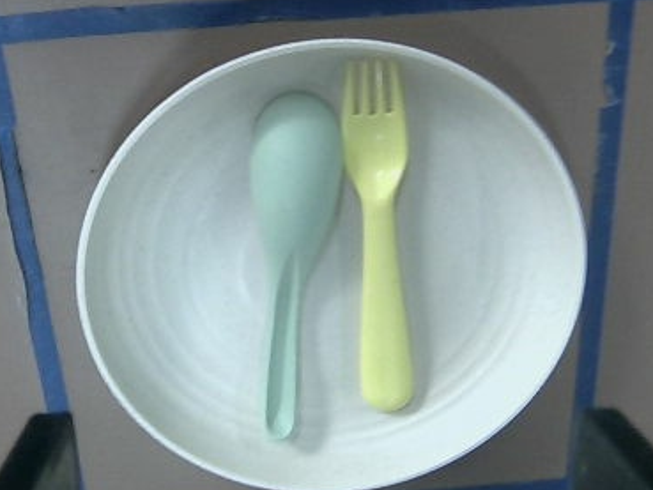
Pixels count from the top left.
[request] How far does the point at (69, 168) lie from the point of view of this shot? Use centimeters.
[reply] approximately 32.1 cm
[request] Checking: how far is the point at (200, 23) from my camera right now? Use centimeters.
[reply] approximately 30.4 cm
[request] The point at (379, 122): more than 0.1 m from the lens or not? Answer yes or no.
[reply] yes
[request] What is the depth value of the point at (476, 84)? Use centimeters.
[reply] approximately 30.6 cm
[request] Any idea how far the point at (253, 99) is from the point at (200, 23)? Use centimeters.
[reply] approximately 3.5 cm
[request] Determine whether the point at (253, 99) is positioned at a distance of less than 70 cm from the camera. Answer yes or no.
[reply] yes
